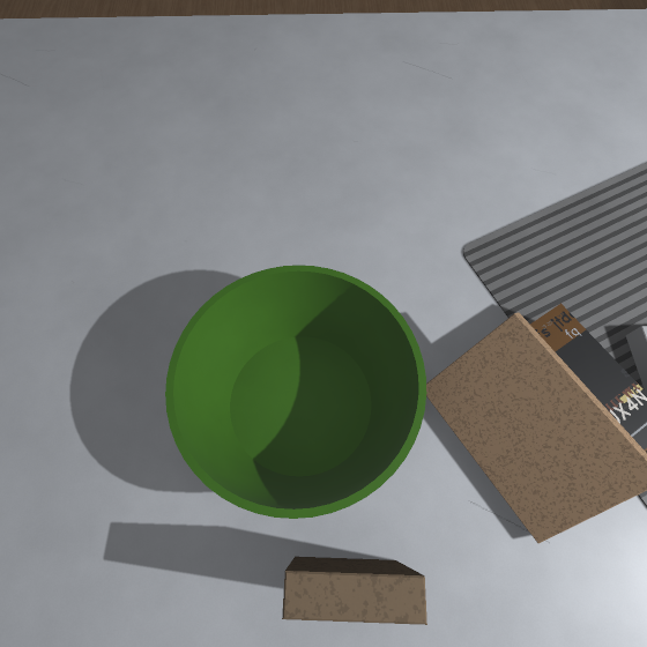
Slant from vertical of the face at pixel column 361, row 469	20 deg
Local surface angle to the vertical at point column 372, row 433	23 deg
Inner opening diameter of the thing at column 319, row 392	5.3 inches
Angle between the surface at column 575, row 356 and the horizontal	0 deg
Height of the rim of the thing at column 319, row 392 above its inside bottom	2.3 inches
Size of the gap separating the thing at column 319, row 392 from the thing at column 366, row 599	0.8 inches
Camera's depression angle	67 deg
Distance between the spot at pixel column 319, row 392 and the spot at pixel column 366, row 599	5.4 inches
